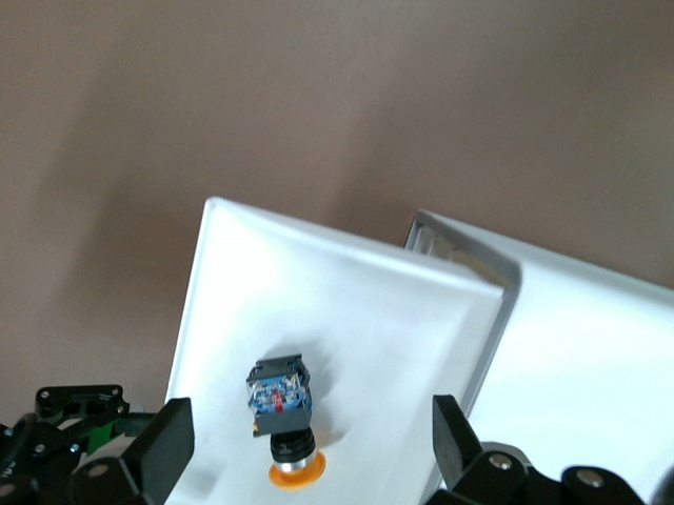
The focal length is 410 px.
TCP to the white tray at 390,323, side/vertical/depth components? Reply in plain English.
Travel 44 mm to the right, 3 mm up and 100 mm forward.
